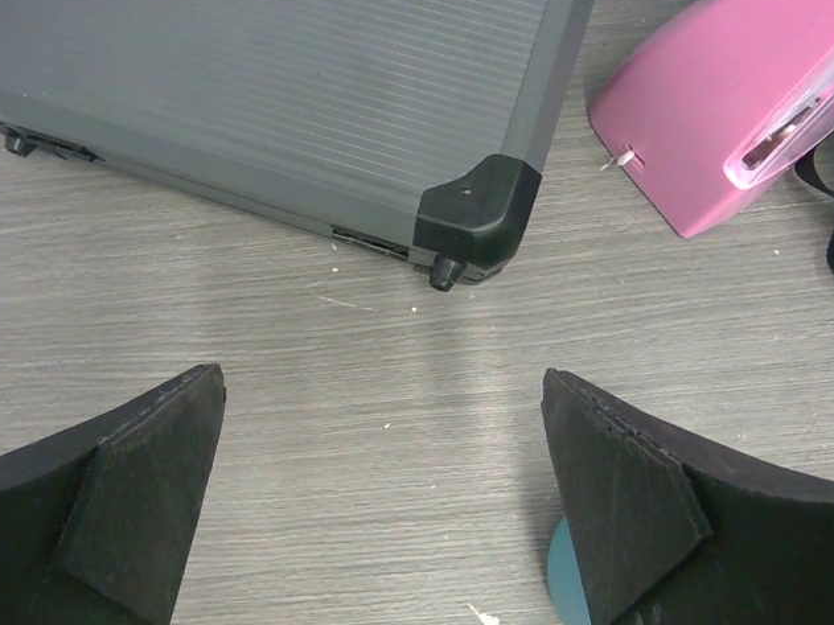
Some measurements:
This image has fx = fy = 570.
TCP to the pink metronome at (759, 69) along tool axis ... 15 cm.
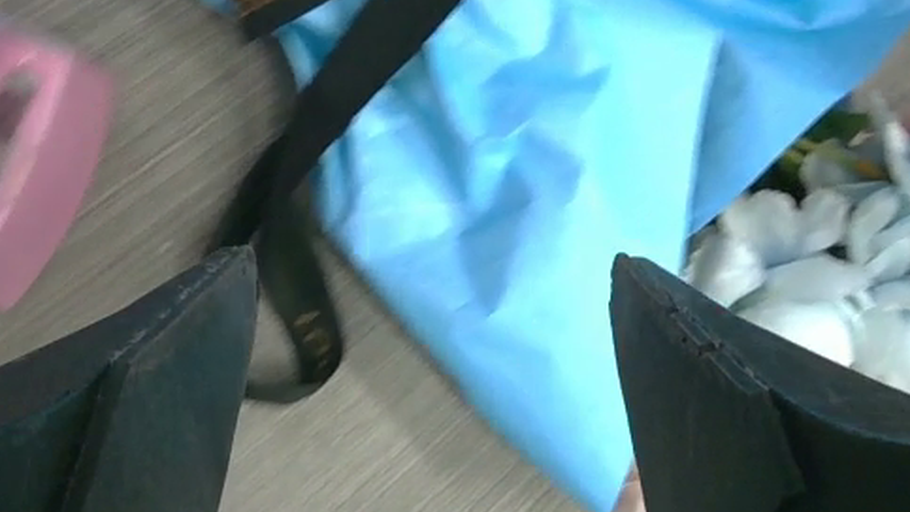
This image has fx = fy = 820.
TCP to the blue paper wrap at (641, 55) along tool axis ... 11 cm.
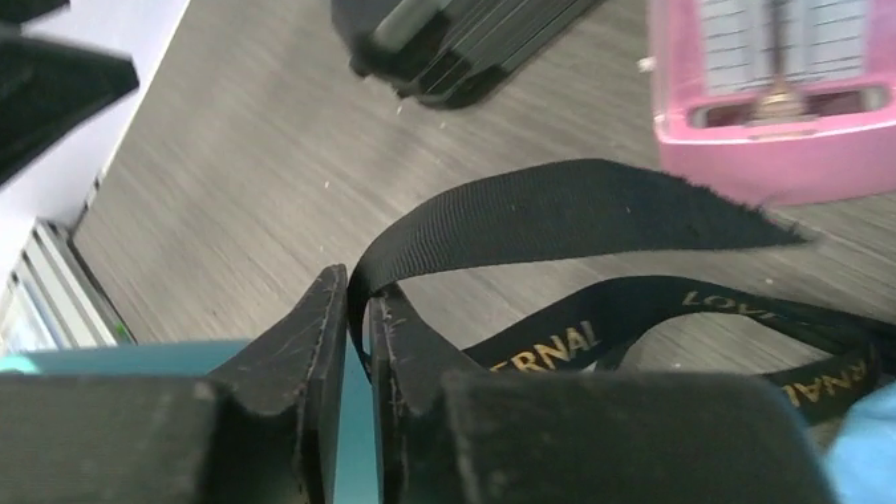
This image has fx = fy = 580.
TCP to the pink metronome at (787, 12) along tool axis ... 6 cm.
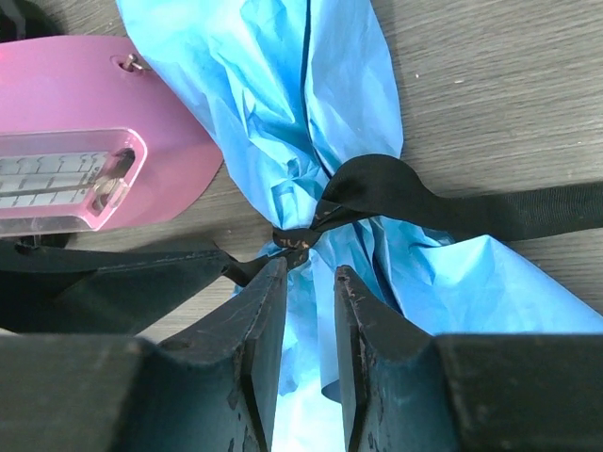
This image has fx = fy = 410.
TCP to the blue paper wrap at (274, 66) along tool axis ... 8 cm.
